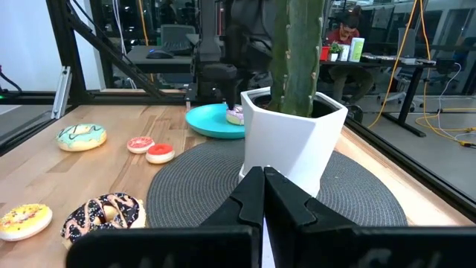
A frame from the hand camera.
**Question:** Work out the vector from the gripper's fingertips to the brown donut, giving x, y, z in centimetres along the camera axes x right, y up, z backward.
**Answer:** -16.0, -7.2, -17.5

